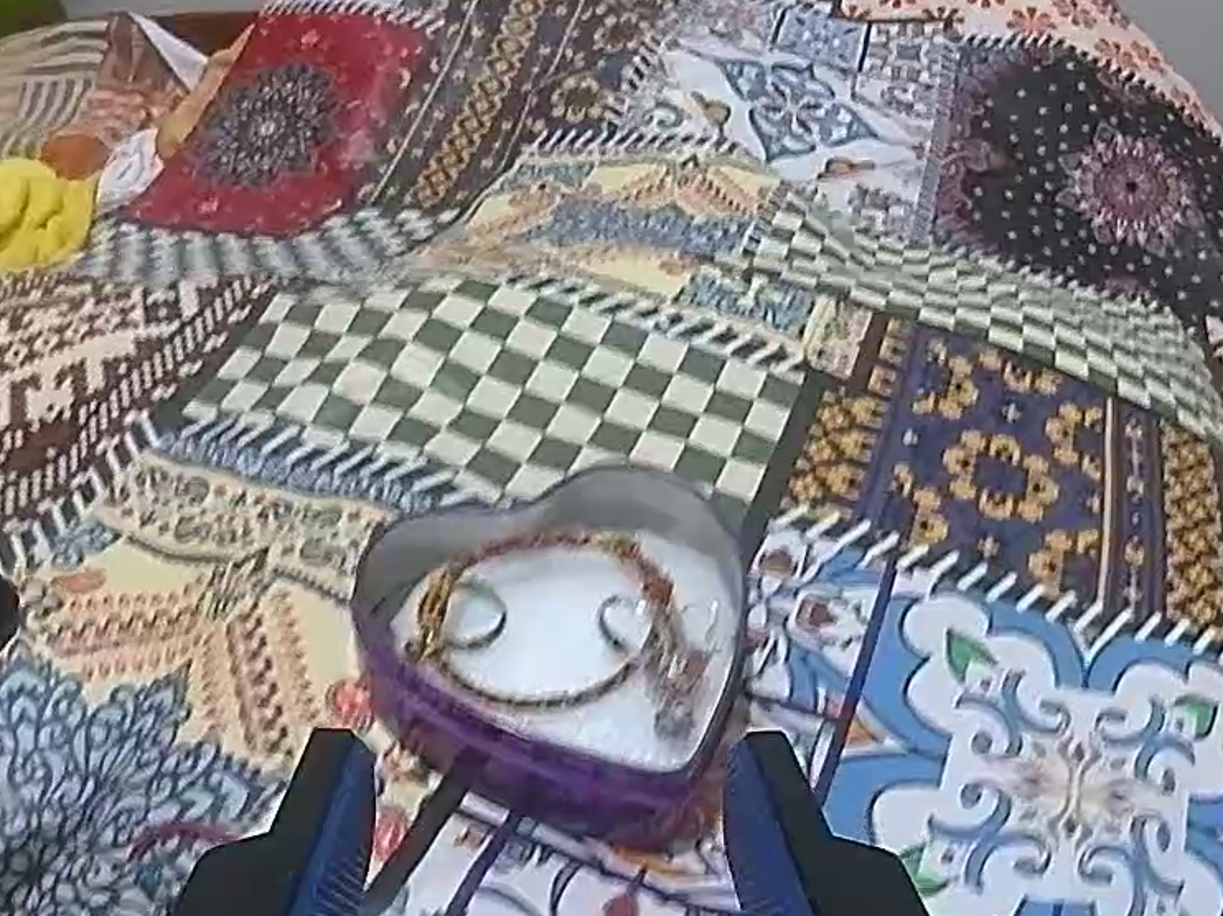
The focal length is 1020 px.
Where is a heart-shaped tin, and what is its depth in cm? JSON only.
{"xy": [536, 763], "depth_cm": 22.3}
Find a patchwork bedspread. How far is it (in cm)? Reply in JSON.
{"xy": [610, 177], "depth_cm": 57.0}
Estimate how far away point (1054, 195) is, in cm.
58.5
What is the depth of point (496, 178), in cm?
60.3
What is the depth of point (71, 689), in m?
0.269
